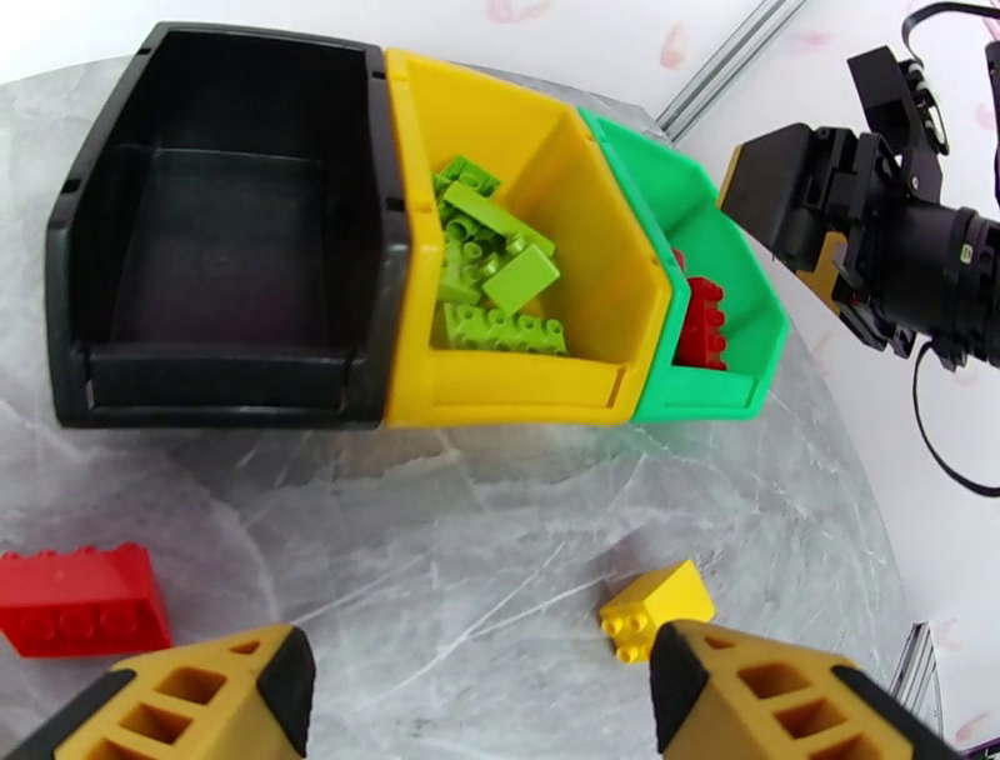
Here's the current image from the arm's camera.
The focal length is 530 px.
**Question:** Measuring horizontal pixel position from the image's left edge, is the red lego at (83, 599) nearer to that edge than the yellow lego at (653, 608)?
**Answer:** yes

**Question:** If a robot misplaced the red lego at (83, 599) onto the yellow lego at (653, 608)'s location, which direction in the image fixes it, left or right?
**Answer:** left

